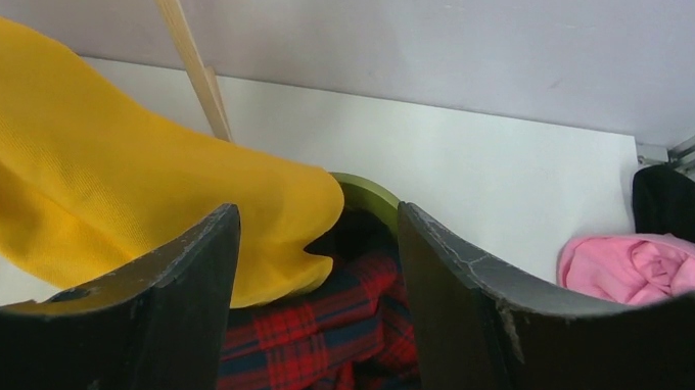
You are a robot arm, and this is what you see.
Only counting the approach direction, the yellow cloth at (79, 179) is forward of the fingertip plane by 2 cm.
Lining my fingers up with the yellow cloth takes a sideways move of 9 cm left.
